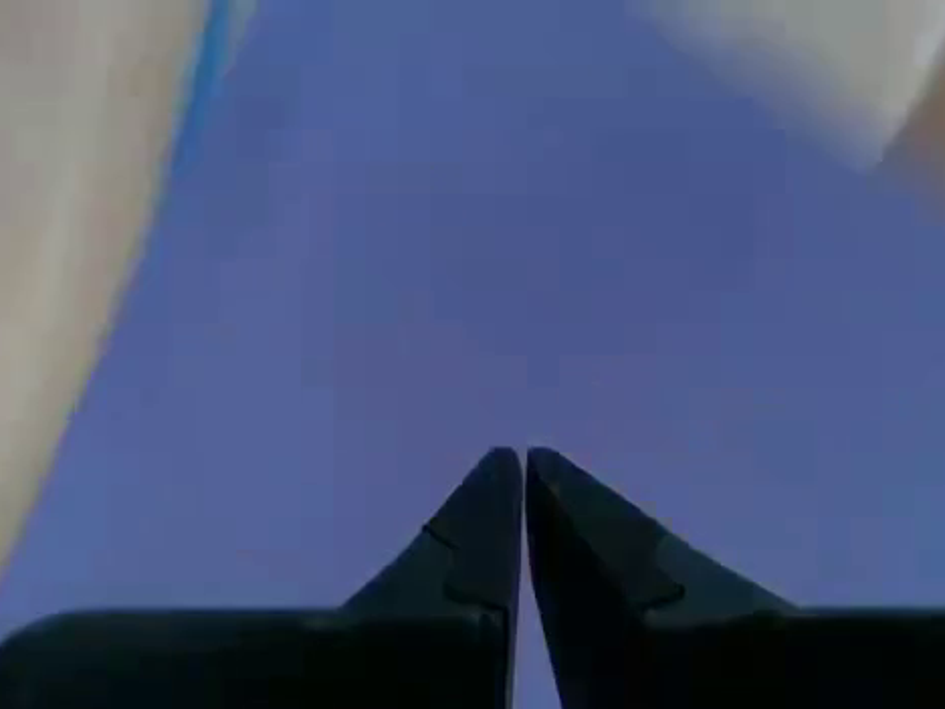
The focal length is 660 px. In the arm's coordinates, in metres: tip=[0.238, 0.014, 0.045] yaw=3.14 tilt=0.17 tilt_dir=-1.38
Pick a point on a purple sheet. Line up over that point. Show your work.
Purple sheet: at (505, 245)
Going straight down, the gripper lands at: (516, 408)
Offset right in the picture ≈ -0.003 m
Offset up in the picture ≈ 0.039 m
Picture right, in the arm's axes = (cos(yaw), sin(yaw)) = (cos(3.14), sin(3.14)) = (-1.000, 0.002)
Picture up, in the arm's axes = (-sin(yaw), cos(yaw)) = (-0.002, -1.000)
Move = offset right × picture right + offset up × picture up = -0.003 × (-1.000, 0.002) + 0.039 × (-0.002, -1.000) = (0.003, -0.039) m
Target = tip + move = (0.238, 0.014) + (0.003, -0.039) = (0.241, -0.025) m
Distance to move = √(0.003² + (-0.039)²) = 0.039 m
Already lined up (within 0.02 m)? 0.039 ≥ 0.02, so no
